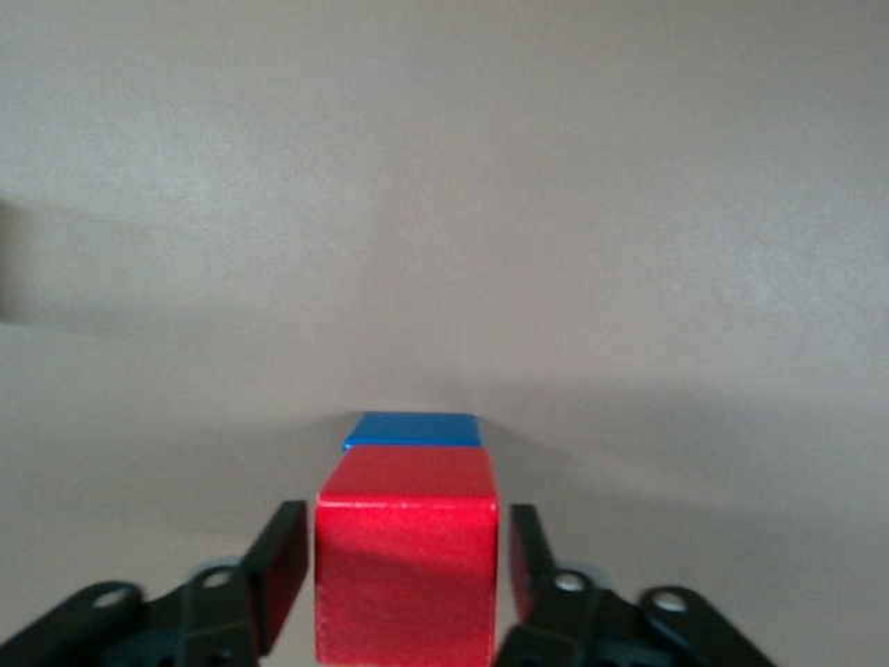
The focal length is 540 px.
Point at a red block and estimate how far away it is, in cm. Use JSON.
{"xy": [406, 571], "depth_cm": 13.6}
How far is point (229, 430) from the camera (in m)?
0.236
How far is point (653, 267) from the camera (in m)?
0.230
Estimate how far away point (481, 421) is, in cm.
23.5
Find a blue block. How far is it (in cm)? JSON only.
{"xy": [414, 428], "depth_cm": 20.9}
